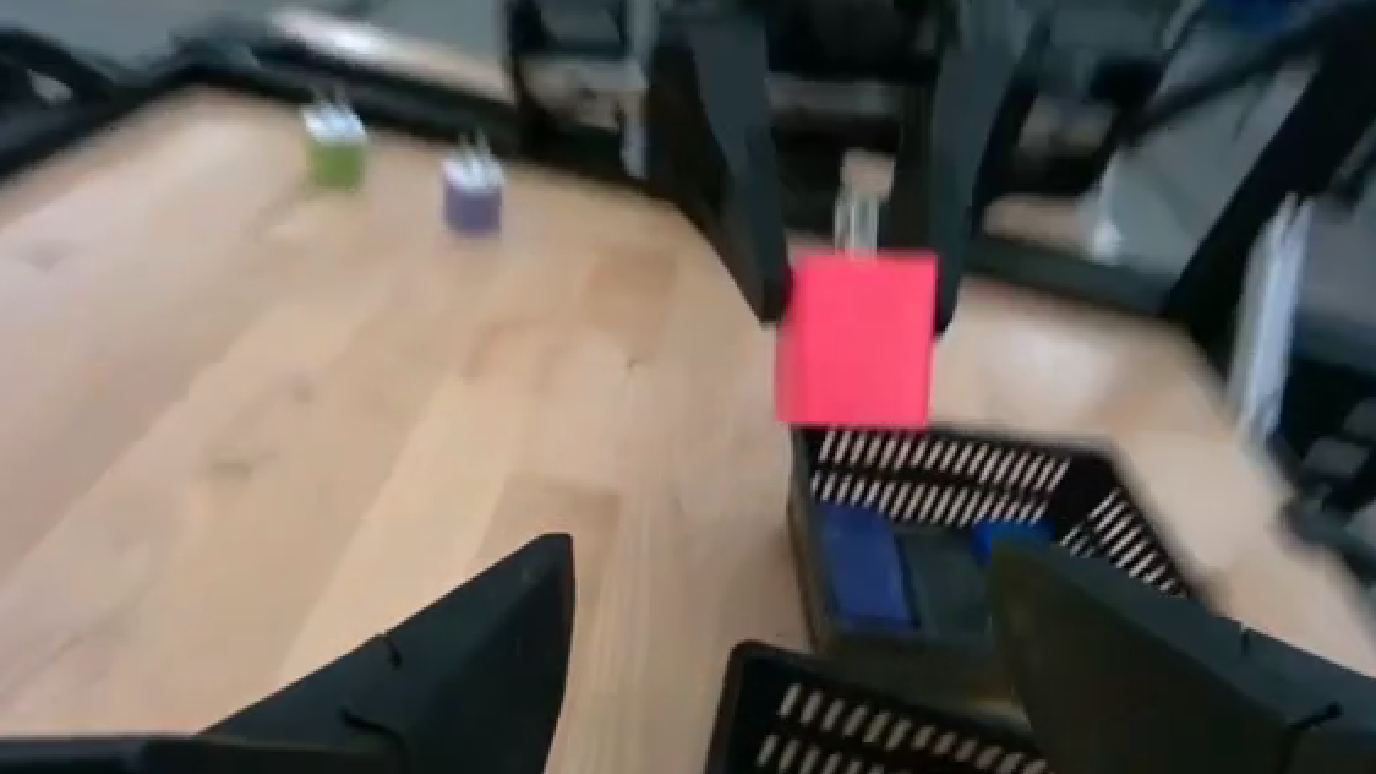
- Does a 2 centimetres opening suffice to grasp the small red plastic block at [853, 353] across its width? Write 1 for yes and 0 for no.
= 0
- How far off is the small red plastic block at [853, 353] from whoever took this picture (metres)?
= 0.181
